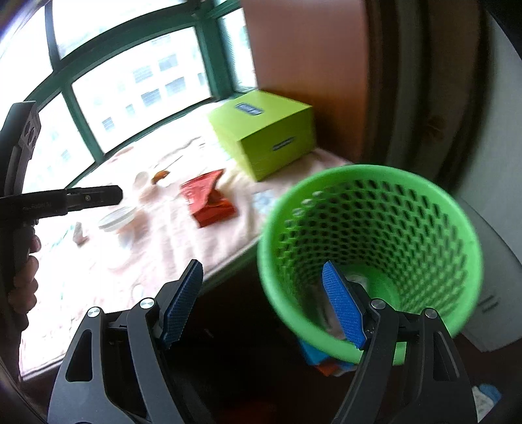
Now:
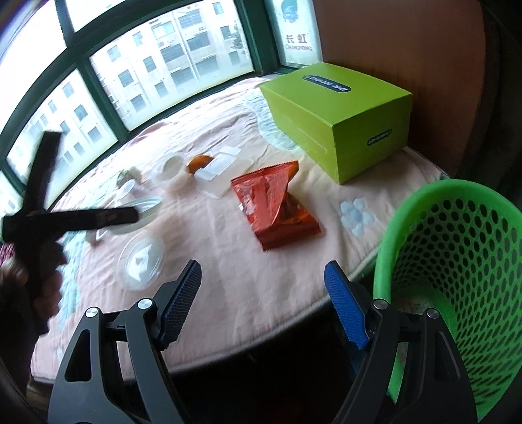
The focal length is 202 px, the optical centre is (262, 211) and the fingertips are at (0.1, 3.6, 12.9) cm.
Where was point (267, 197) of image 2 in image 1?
[201, 193]
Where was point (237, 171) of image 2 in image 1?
[187, 180]
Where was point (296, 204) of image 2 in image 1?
[220, 195]
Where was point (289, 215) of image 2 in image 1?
[214, 202]
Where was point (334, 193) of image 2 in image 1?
[251, 187]
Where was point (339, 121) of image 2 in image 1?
[244, 136]
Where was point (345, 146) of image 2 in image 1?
[256, 153]
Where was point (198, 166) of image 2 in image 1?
[159, 178]
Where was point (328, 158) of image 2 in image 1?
[246, 164]
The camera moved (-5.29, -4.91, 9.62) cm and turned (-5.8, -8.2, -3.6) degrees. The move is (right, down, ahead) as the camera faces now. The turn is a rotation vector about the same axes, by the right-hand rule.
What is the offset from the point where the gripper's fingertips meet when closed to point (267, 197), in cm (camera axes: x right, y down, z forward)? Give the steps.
Same point in image 1: (201, 193)
Lens distortion: too large to triangulate
Depth ~ 20.7 cm
Right of the camera = (x - centre x) * depth / focal length = (267 - 262) * 20.7 / 202 = 0.5 cm
Down from the camera = (y - centre y) * depth / focal length = (197 - 211) * 20.7 / 202 = -1.4 cm
From the fingertips = (right, down, depth) - fingertips = (0.5, -1.4, 20.7) - (0.1, 3.6, 12.9) = (0.4, -5.0, 7.8) cm
Between the fingers? no
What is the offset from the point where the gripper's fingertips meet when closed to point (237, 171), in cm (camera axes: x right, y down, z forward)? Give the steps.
Same point in image 1: (187, 180)
Lens distortion: too large to triangulate
Depth ~ 29.7 cm
Right of the camera = (x - centre x) * depth / focal length = (237 - 262) * 29.7 / 202 = -3.7 cm
Down from the camera = (y - centre y) * depth / focal length = (171 - 211) * 29.7 / 202 = -5.9 cm
From the fingertips = (right, down, depth) - fingertips = (-3.7, -5.9, 29.7) - (0.1, 3.6, 12.9) = (-3.8, -9.5, 16.8) cm
Between the fingers? no
